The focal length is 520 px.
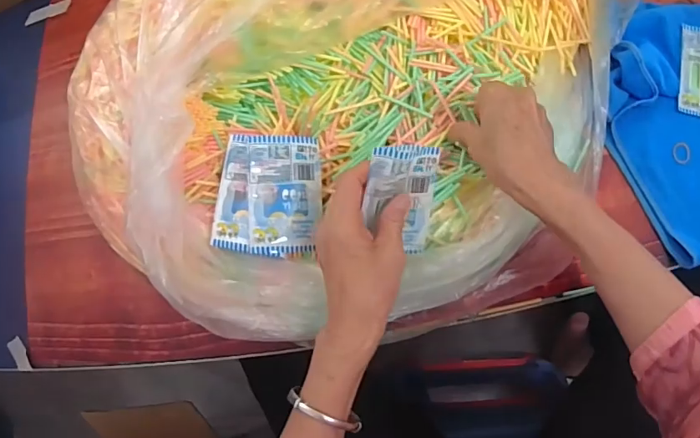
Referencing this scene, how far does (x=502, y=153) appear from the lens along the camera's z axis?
38.4 cm

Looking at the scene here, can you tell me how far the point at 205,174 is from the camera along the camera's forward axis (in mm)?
481

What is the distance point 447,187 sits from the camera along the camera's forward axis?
0.46m

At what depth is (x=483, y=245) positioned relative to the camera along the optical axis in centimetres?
42.3

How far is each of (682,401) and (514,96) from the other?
0.887 feet

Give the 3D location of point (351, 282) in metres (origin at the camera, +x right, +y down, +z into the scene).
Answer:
(0.001, 0.047, 0.381)

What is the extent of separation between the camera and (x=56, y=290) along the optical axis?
552 millimetres

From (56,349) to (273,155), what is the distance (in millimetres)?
377

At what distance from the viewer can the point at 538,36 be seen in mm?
485

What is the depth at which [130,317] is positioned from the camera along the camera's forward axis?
0.53 m

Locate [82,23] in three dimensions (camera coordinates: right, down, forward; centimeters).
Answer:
(-38.8, -26.8, 63.2)

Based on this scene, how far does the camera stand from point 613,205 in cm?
47.6

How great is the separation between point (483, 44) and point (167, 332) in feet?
1.48

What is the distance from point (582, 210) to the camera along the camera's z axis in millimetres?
354

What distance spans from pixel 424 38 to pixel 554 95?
5.70 inches

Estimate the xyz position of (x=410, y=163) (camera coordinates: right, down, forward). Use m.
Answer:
(0.050, -0.045, 0.426)
